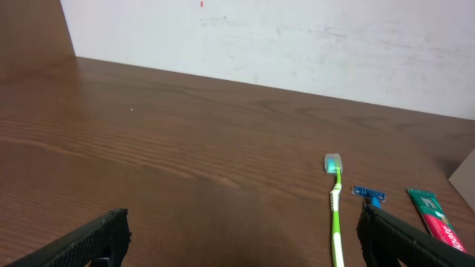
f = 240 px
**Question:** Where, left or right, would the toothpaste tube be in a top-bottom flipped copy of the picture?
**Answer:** right

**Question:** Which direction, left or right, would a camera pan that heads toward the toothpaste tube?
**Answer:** right

